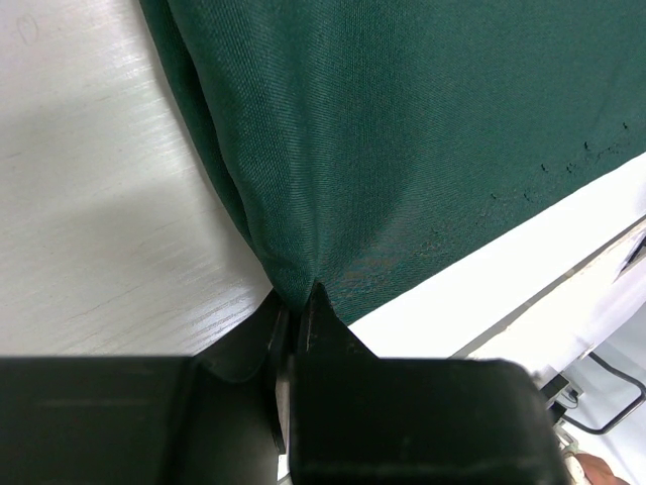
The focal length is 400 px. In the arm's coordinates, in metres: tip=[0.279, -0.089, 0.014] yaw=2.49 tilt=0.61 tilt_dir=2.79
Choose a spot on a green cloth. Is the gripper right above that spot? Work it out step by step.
Green cloth: at (375, 136)
Spot straight below the gripper: (293, 282)
Offset right in the picture: about 0.033 m
Offset up in the picture: about 0.052 m
Picture right, in the arm's axes = (cos(yaw), sin(yaw)) = (cos(2.49), sin(2.49)) = (-0.795, 0.606)
Picture up, in the arm's axes = (-sin(yaw), cos(yaw)) = (-0.606, -0.795)
Move = offset right * picture right + offset up * picture up = 0.033 * (-0.795, 0.606) + 0.052 * (-0.606, -0.795) = (-0.058, -0.021) m
Target = tip + move = (0.279, -0.089) + (-0.058, -0.021) = (0.221, -0.110) m
Length of the move = sqrt((-0.058)^2 + (-0.021)^2) = 0.062 m
Lined up (within 0.02 m)? 0.062 >= 0.02, so no
